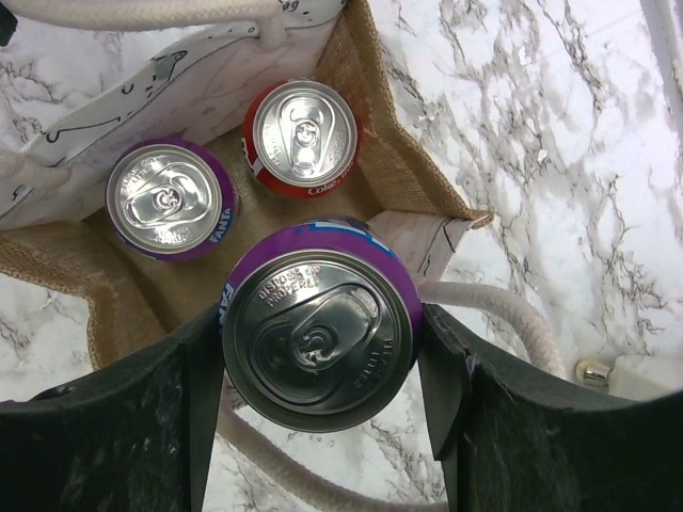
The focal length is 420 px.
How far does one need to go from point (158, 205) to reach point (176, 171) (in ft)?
0.063

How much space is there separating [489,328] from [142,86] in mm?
331

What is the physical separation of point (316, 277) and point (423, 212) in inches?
5.73

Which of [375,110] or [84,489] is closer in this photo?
[84,489]

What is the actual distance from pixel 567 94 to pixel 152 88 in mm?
349

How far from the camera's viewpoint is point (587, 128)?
38.0cm

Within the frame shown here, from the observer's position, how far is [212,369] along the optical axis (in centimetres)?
12.0

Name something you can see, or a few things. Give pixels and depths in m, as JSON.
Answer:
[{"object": "purple Fanta can", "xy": [321, 339], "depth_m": 0.117}, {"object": "red can", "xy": [301, 138], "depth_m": 0.216}]

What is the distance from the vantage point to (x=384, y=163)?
226 millimetres

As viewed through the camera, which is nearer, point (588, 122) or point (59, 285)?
point (59, 285)

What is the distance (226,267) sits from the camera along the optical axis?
32.6 cm

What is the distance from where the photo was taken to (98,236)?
0.284 meters

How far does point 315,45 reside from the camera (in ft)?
0.704

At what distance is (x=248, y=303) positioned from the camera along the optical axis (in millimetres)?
116

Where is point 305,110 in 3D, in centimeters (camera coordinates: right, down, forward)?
(-1.9, -7.6, 21.5)

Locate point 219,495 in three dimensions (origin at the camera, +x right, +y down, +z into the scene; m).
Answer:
(-0.105, 0.200, 0.351)

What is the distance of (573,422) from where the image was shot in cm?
4.9

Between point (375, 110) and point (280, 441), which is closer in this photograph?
point (375, 110)
